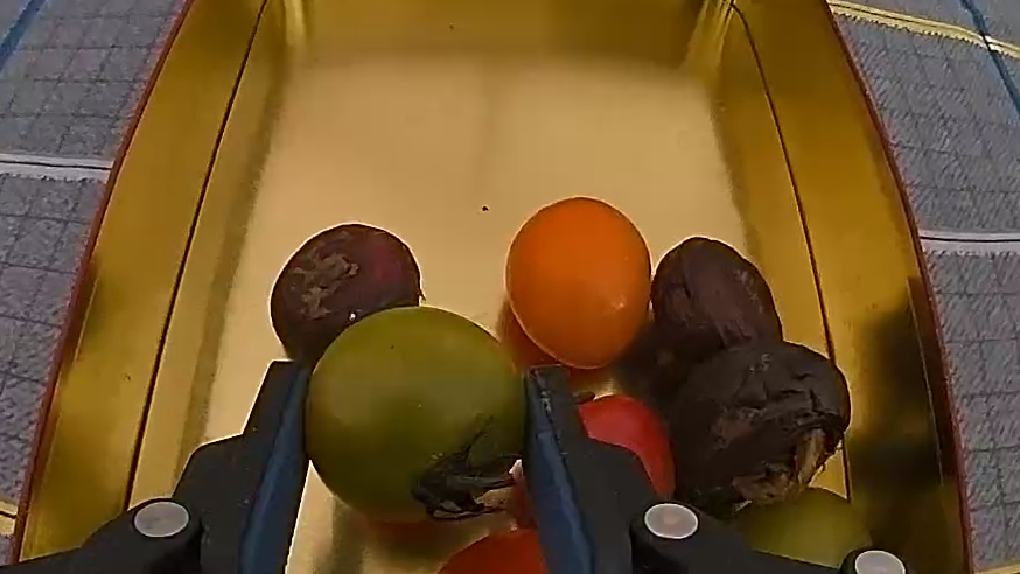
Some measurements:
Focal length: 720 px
Suppose the image is rotated so its left edge becomes the top edge. Would the orange fruit at (578,278) be below or above the green tomato at (414,412)?
1: below 2: above
-> 1
To make the green tomato at (414,412) bump the orange fruit at (578,278) by a sideways shove, should the shove go leftward or rightward, as the camera sees it?
1: rightward 2: leftward
-> 1
Would a depth camera at this viewpoint give the green tomato at (414,412) a lesser depth reading than the orange fruit at (578,278)?
1: yes 2: no
-> 1
A laser rangefinder at the camera fires one pulse that strikes both the orange fruit at (578,278) and the green tomato at (414,412). Does the reflection off the orange fruit at (578,278) come back later?
1: no 2: yes
-> 2
